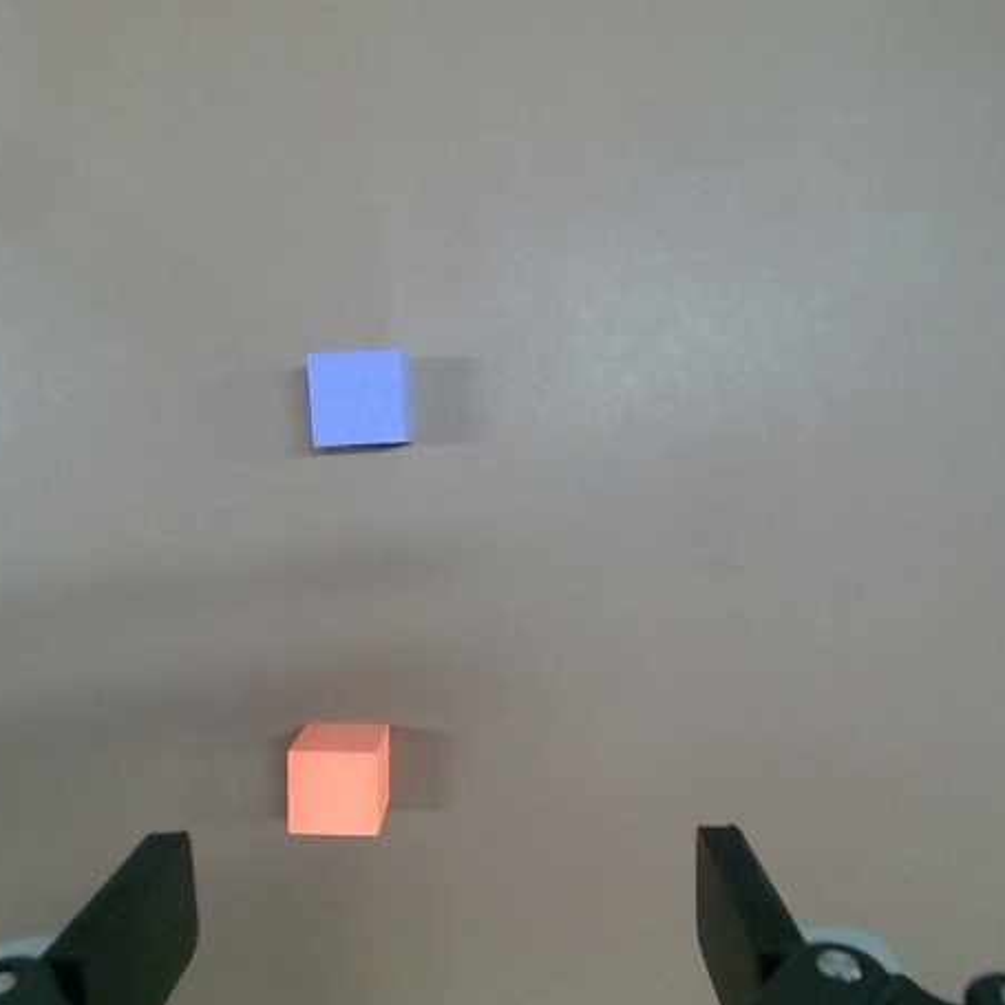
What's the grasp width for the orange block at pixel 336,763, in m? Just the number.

0.067

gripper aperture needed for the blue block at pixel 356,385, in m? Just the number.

0.062

